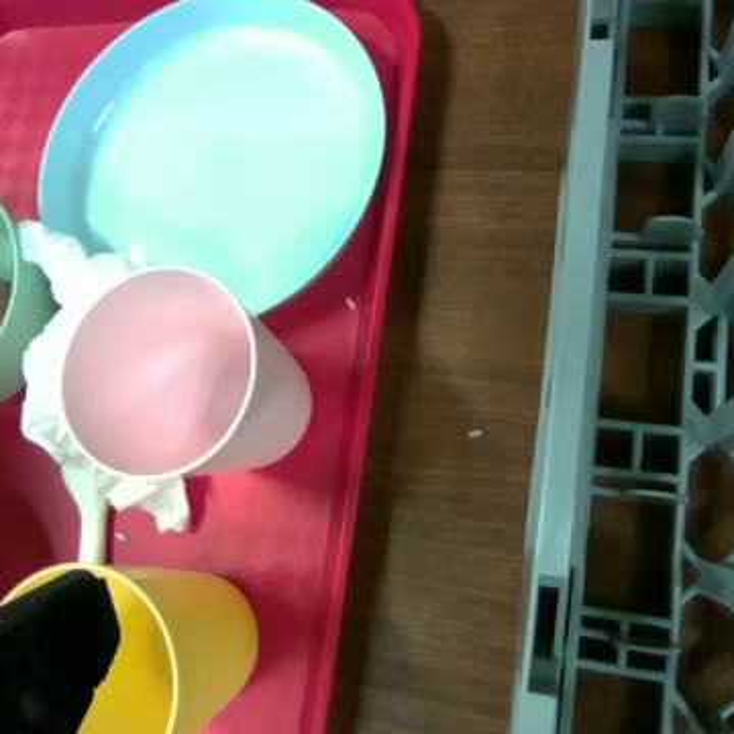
1. Reading the picture downward from its upper edge, which comes last, the yellow cup located at x=186, y=653 or the pink cup located at x=186, y=388?
the yellow cup
2. If the image were displayed upside down on a monitor, which of the yellow cup located at x=186, y=653 or the pink cup located at x=186, y=388 would a viewer see further up the screen?
the yellow cup
